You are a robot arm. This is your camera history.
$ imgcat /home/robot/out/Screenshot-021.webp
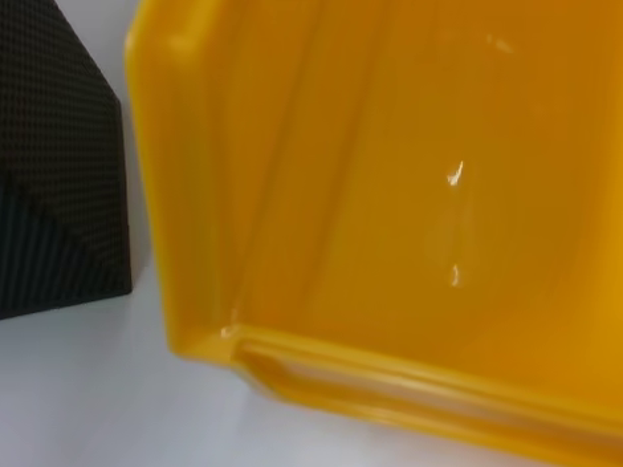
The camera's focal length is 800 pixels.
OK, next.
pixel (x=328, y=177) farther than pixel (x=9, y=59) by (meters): 0.041
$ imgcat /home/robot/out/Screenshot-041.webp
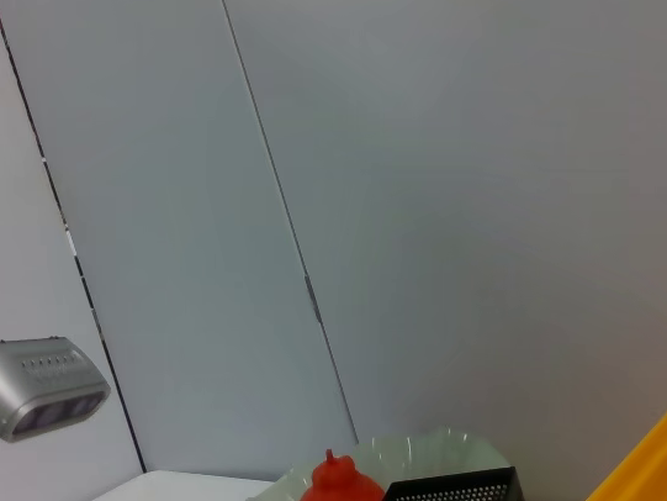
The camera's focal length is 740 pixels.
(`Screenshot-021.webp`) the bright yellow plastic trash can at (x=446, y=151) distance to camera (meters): 0.248
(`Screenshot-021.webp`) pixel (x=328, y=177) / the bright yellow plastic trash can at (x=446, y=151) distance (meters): 0.042
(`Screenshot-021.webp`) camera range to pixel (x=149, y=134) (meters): 0.141
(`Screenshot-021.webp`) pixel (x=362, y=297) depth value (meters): 0.233
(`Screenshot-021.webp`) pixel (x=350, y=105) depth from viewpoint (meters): 0.241
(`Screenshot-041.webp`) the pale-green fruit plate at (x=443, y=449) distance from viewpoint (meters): 0.630
